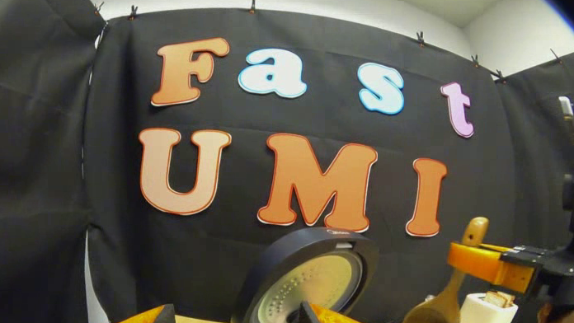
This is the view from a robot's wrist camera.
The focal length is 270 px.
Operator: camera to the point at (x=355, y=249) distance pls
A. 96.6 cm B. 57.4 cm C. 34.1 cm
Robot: C
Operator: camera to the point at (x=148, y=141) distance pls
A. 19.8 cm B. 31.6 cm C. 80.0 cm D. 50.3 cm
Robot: C
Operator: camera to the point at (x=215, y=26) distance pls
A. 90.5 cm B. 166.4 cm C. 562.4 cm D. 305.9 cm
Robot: A
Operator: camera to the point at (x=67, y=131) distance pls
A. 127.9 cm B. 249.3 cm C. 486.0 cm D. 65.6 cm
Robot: D
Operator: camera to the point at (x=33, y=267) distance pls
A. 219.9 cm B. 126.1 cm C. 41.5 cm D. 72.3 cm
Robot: C
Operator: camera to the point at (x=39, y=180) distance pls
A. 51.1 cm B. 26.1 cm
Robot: A
